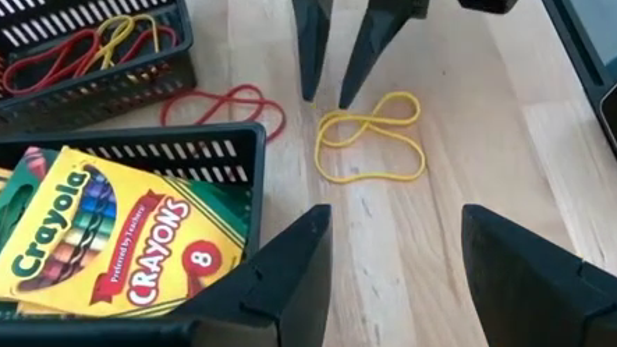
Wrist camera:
Hand cam up/down from the gripper axis for the crayon boxes located at [85, 240] - Down
TCP approach offset of the crayon boxes located at [85, 240] - 7.3 cm
the crayon boxes located at [85, 240] sideways correction - 12.8 cm left
